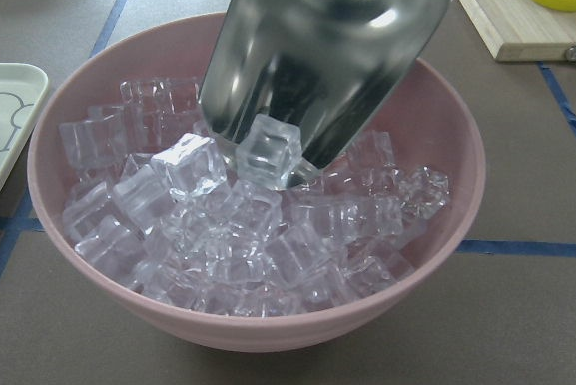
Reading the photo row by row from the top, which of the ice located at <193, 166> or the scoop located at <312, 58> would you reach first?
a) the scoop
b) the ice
a
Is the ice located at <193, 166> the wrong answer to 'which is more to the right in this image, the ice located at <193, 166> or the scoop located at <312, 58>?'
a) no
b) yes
b
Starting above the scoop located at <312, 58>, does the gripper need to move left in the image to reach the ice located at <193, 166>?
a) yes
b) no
a
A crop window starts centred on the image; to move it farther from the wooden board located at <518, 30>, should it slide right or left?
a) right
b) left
b
